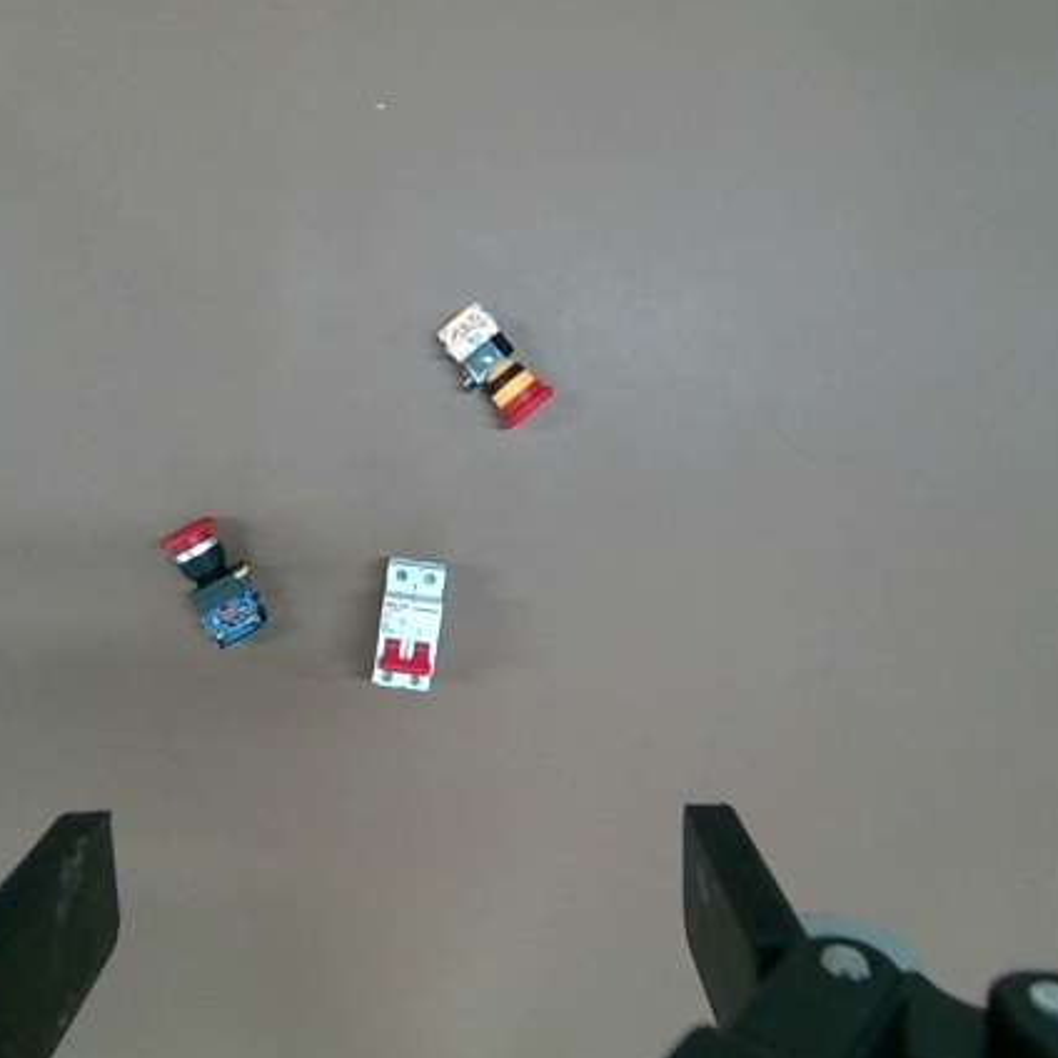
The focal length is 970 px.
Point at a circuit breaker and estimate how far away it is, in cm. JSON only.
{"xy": [415, 617], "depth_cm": 57.1}
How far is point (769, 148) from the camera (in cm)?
62.3
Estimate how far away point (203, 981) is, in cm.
64.8
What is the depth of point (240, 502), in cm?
62.5
